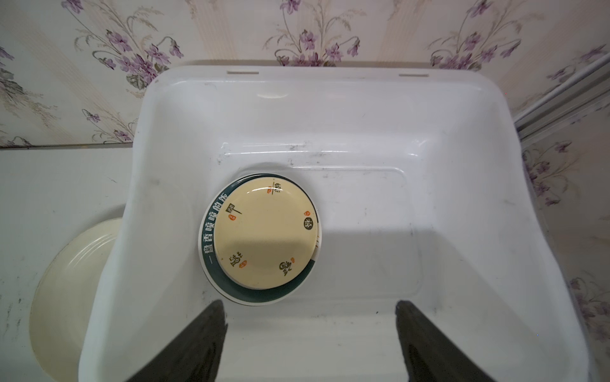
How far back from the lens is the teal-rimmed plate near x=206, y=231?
32.2 cm
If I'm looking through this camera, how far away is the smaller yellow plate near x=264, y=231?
33.2 cm
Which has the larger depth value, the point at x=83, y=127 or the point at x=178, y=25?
the point at x=83, y=127
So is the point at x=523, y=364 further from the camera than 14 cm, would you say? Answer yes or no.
yes
